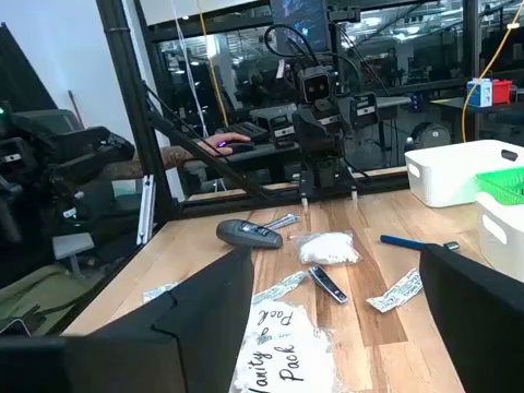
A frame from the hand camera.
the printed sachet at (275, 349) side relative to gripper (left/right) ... Left
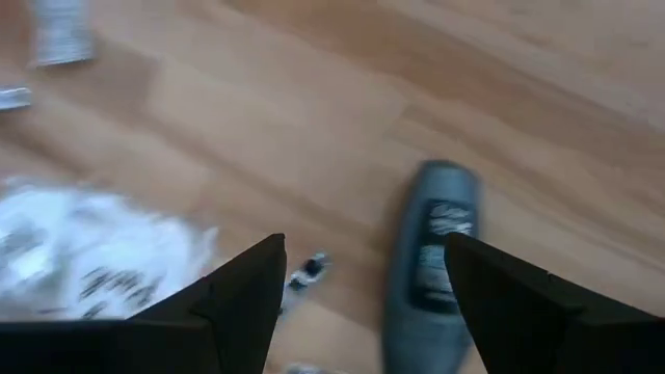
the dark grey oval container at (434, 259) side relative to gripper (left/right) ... Right
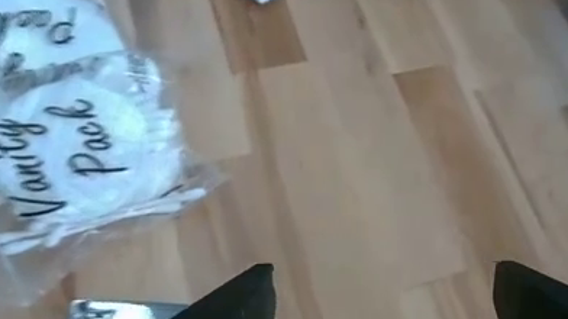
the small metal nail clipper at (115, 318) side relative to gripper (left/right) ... Left
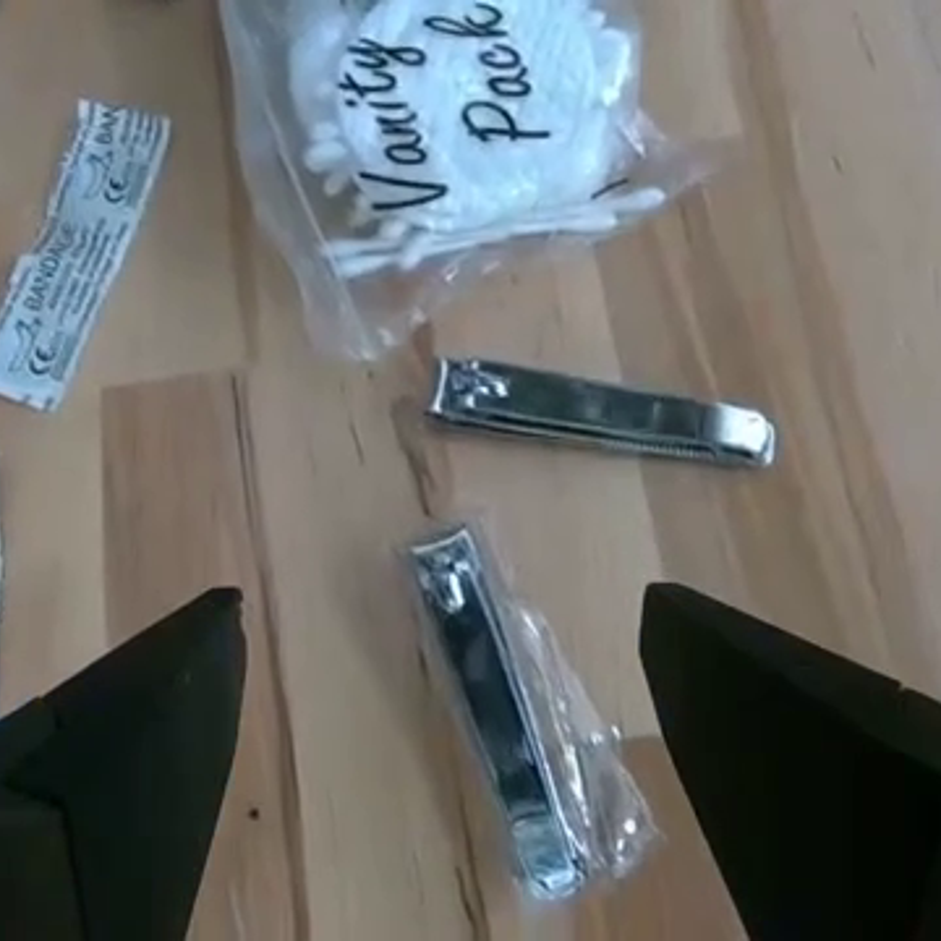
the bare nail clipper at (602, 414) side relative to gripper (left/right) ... Right
